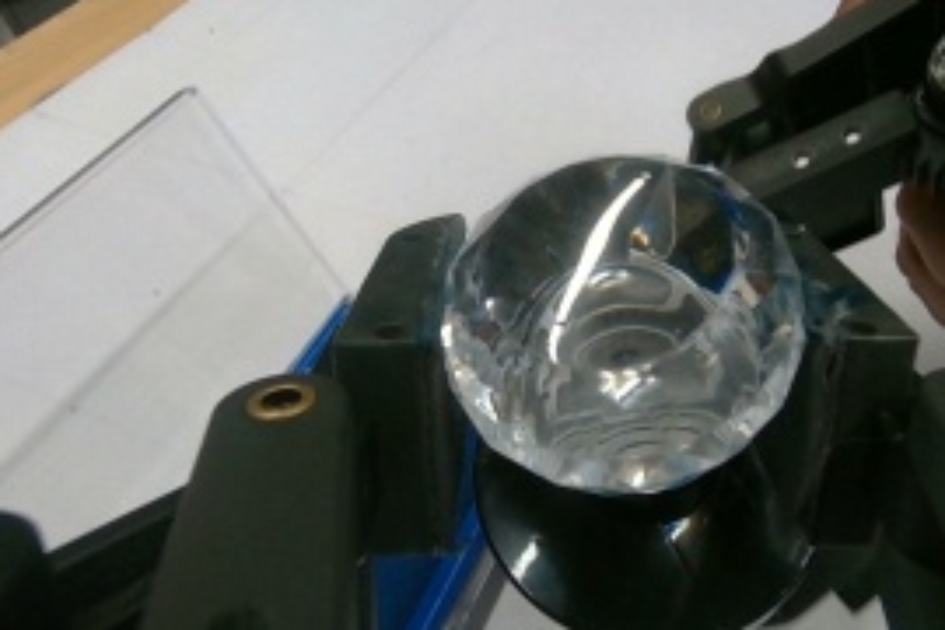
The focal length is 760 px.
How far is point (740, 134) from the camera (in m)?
0.16
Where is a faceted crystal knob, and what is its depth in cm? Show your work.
Location: (624, 292)
Edge pixels: (446, 325), (799, 325)
Apparent span = 799 − 446 = 353 px
Real span ≈ 4.1 cm
Distance = focal length × real span / apparent span = 760 × 4.1 / 353 = 8.8 cm
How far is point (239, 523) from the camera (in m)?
0.06
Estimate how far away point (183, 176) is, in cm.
21.7
